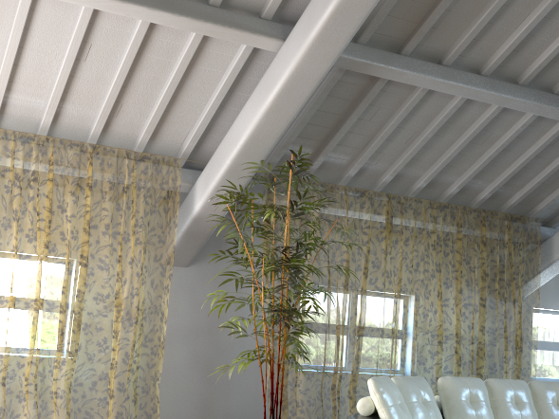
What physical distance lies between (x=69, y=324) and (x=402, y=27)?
319 inches

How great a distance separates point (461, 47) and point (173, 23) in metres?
2.47

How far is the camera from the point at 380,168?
8.54 metres

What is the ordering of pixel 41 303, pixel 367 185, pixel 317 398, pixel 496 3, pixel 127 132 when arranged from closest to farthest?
pixel 496 3, pixel 127 132, pixel 367 185, pixel 317 398, pixel 41 303

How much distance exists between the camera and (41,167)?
13.6 m

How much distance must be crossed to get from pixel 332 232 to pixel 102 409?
175 inches

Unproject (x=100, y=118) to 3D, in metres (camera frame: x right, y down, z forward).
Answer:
(-1.53, -0.77, 7.25)

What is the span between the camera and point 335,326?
43.1ft

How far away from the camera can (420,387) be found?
250 inches

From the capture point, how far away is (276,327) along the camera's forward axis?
12.9m

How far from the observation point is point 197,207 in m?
7.69

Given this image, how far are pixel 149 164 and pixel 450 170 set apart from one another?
615 cm

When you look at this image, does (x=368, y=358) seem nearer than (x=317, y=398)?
No

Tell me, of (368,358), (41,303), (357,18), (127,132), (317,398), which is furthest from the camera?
(41,303)

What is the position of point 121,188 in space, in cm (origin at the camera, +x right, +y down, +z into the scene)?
(-254, -34, 1366)

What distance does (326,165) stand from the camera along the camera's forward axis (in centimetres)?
837

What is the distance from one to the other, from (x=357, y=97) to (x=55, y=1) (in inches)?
108

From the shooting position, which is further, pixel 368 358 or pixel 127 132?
pixel 368 358

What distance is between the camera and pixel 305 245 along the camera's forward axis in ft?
21.9

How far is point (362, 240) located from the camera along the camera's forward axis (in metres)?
12.6

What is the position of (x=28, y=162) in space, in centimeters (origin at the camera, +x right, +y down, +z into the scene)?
(-403, -75, 1368)

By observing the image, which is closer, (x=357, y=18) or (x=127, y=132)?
(x=357, y=18)

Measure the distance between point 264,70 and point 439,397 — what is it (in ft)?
9.94
